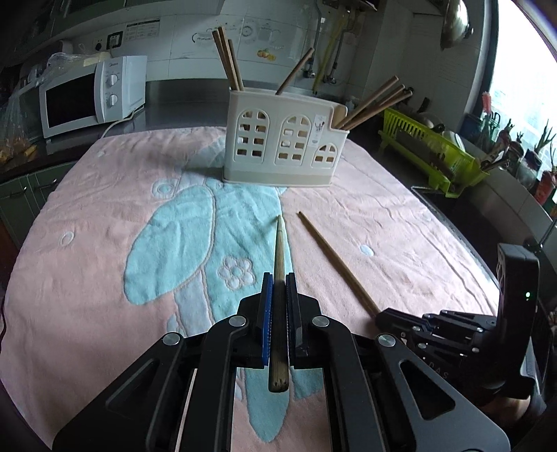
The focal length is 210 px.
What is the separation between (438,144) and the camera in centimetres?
54.7

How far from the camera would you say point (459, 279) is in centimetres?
25.9

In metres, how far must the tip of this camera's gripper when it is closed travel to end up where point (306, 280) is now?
0.097

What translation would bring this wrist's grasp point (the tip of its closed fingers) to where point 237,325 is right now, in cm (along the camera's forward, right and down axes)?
(-5.5, -1.6, 0.5)

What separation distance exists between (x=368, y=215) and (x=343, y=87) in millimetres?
1076

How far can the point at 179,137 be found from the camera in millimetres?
440

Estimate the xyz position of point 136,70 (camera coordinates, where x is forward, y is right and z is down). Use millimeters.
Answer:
(520, -553, -595)

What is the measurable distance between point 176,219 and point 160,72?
0.960 meters

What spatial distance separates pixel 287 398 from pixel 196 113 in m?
0.829

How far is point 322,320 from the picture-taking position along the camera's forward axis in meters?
0.080

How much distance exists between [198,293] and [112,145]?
17.82 inches

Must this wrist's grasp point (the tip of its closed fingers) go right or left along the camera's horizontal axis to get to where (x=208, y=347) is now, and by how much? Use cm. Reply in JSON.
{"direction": "left", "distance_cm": 2.5}

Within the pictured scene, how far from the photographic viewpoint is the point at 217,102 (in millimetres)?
858

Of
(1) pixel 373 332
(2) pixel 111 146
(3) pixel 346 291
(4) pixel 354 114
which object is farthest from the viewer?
(2) pixel 111 146

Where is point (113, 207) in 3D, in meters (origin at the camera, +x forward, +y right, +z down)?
(0.232, -0.233, -0.025)

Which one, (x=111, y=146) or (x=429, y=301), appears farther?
(x=111, y=146)

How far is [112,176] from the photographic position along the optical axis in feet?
0.921

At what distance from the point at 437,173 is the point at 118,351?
84.5cm

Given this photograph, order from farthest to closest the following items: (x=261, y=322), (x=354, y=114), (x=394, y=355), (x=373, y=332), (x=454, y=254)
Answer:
(x=454, y=254)
(x=354, y=114)
(x=373, y=332)
(x=261, y=322)
(x=394, y=355)

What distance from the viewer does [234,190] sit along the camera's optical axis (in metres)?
0.312

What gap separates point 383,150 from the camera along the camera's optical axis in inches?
30.27

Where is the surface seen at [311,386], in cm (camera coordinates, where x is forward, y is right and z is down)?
(13.7, 2.5, 13.2)

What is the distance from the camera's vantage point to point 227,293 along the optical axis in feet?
0.623

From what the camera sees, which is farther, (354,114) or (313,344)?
(354,114)

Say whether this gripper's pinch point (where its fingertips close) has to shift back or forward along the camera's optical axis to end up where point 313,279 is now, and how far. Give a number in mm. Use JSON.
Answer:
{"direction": "forward", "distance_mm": 91}

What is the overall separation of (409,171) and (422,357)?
72.2 centimetres

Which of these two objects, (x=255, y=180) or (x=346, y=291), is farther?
(x=255, y=180)
